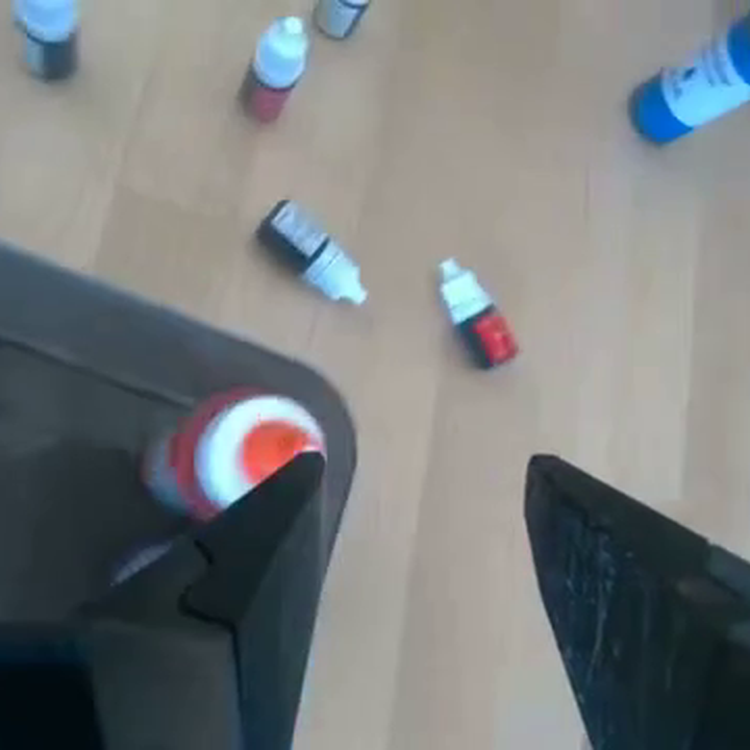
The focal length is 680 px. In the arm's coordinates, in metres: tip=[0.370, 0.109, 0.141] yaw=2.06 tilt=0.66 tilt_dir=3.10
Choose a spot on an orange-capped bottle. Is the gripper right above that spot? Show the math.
Orange-capped bottle: pixel (232, 453)
Spot straight below the gripper: (238, 501)
Offset right in the image ≈ -0.022 m
Offset up in the image ≈ 0.010 m
Image right, in the arm's axes = (cos(yaw), sin(yaw)) = (cos(2.06), sin(2.06)) = (-0.470, 0.883)
Image up, in the arm's axes = (-sin(yaw), cos(yaw)) = (-0.883, -0.470)
Move = offset right × image right + offset up × image up = -0.022 × (-0.470, 0.883) + 0.010 × (-0.883, -0.470) = (0.002, -0.024) m
New position = tip + move = (0.370, 0.109) + (0.002, -0.024) = (0.372, 0.085) m
Distance to move = √(0.002² + (-0.024)²) = 0.024 m
Lined up (within 0.02 m)? 0.024 ≥ 0.02, so no
